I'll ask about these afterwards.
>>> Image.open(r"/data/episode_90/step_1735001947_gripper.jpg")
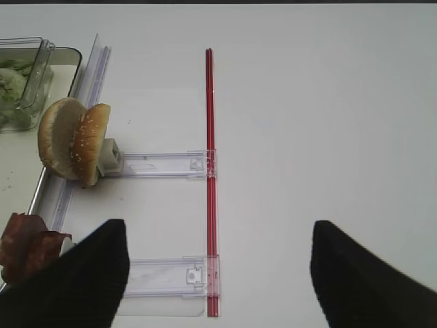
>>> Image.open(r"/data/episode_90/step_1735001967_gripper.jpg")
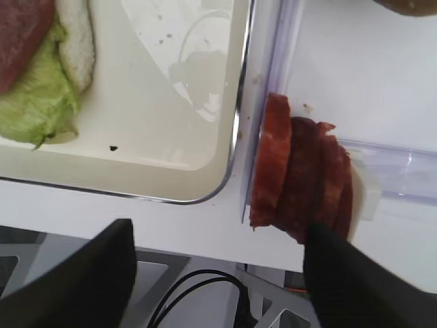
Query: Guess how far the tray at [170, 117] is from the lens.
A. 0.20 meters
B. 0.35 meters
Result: A
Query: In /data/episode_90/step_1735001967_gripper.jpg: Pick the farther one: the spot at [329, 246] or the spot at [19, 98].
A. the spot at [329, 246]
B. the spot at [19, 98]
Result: B
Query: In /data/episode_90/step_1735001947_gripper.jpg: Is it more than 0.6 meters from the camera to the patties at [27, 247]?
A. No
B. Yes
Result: A
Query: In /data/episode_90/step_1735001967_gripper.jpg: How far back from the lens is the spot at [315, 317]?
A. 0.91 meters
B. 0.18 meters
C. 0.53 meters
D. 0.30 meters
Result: D
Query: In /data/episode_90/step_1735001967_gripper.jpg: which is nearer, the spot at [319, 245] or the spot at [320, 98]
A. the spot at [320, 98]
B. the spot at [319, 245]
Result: B
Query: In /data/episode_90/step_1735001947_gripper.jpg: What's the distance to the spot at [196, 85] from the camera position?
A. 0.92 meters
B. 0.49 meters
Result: B
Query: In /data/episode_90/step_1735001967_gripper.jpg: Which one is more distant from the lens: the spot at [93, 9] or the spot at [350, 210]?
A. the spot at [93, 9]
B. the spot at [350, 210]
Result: A
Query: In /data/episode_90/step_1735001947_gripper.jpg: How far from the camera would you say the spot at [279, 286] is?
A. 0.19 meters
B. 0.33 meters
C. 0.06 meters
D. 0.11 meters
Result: B
